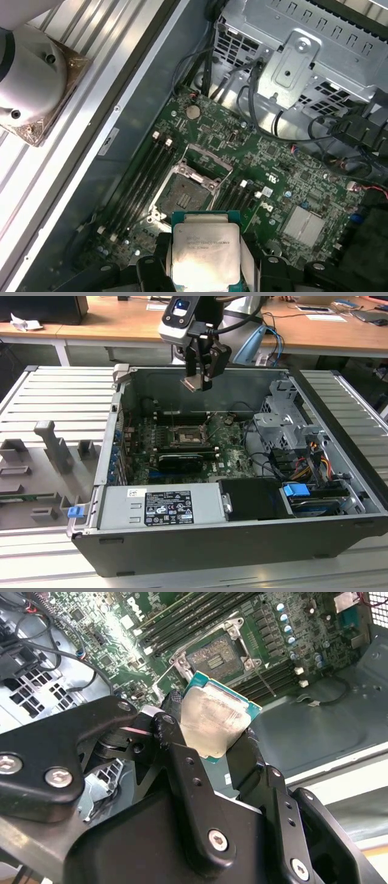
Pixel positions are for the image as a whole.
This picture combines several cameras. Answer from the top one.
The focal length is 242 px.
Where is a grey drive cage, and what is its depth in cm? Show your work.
Location: (303, 55)
Edges: (219, 17), (374, 92)
Size in the image = sqrt((374 - 219)**2 + (92 - 17)**2) = 172 px
Physical size ~ 19.1 cm
Distance = focal length * physical size / size in the image = 242 * 19.1 / 172 = 26.9 cm
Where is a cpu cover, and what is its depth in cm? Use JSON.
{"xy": [206, 159], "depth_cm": 34.0}
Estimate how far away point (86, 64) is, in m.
0.367
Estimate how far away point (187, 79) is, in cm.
36.3
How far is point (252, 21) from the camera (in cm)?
26.9
